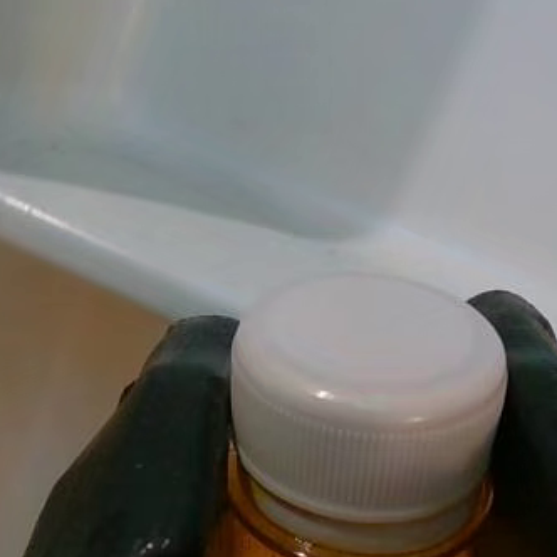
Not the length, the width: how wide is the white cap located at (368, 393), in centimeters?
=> Roughly 2.7 cm.
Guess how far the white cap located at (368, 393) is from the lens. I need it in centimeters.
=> Roughly 6.4 cm.
